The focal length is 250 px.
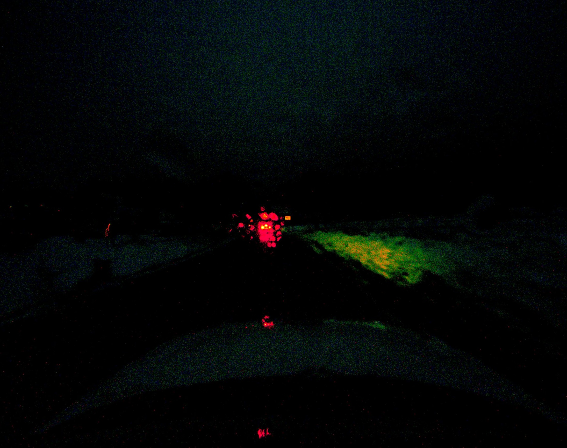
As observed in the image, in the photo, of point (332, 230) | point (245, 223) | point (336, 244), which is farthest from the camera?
point (245, 223)

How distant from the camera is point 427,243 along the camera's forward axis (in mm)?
6651

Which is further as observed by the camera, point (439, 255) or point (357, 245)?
point (357, 245)

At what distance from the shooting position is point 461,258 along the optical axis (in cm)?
477

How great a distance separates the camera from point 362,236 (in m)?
12.4

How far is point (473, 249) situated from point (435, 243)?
138 centimetres

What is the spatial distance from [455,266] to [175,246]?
4047 centimetres

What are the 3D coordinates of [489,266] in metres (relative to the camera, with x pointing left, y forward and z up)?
(-3.53, 4.11, -0.71)

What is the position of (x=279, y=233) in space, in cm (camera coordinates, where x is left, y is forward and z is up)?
(67, 4091, -150)

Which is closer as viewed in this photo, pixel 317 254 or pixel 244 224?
pixel 317 254

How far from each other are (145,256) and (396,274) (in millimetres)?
30143

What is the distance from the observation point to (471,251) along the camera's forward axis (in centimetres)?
492

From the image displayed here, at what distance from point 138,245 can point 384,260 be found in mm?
43860

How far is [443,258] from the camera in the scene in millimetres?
5288

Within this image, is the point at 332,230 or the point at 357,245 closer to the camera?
the point at 357,245

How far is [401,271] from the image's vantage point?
5.67m

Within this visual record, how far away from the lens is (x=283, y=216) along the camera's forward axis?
40918 millimetres

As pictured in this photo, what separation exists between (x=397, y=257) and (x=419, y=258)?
74 cm

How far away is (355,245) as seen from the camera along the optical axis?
11.0 m

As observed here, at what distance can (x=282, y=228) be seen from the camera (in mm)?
41500

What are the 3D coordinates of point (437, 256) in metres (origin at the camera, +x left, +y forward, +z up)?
(-3.48, 5.49, -0.72)

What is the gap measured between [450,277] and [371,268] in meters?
2.80

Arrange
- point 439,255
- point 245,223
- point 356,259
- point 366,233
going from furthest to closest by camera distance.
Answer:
point 245,223
point 366,233
point 356,259
point 439,255
